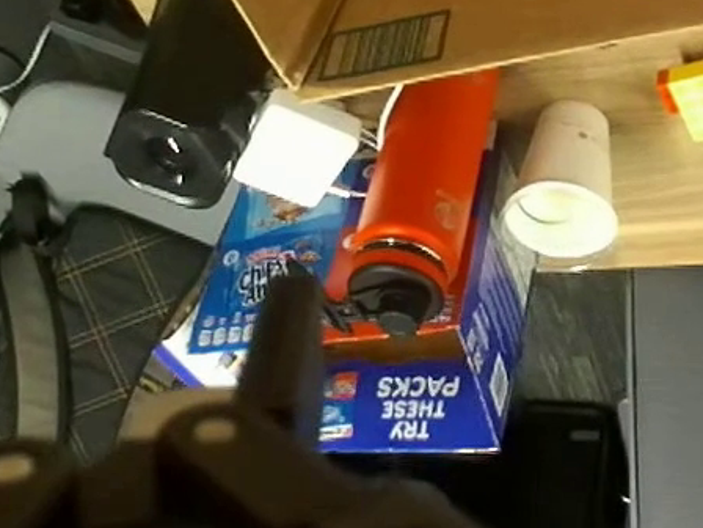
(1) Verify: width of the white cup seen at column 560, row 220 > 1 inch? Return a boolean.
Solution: True
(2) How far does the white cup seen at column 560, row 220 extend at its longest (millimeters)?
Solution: I'd guess 125 millimeters.
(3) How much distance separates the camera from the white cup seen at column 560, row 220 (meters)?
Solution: It's roughly 0.895 meters from the lens.
